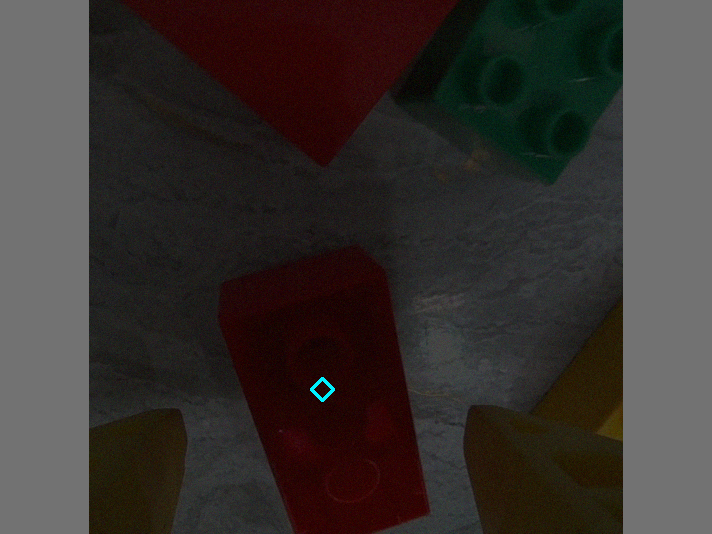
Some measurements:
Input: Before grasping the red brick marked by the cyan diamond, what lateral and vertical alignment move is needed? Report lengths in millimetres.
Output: left: 0 millimeters and up: 12 millimeters
